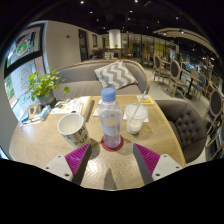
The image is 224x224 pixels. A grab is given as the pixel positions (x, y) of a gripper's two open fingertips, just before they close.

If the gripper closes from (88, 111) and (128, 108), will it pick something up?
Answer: No

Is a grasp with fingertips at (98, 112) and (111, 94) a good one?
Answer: Yes

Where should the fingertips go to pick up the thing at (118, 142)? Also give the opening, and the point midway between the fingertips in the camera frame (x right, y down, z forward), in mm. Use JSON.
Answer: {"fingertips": [[88, 107], [127, 103]], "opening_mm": 87, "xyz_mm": [-10, -13, 192]}

